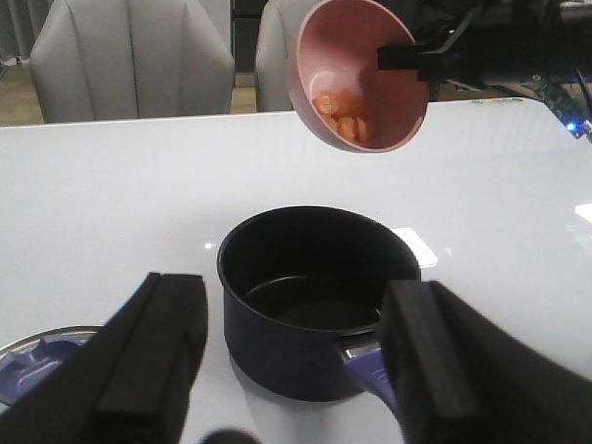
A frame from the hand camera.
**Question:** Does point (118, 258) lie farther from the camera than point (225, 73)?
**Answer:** No

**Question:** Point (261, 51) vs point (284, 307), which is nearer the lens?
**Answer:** Point (284, 307)

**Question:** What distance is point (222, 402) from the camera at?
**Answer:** 39.0 centimeters

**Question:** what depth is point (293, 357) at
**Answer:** 36.4 centimeters

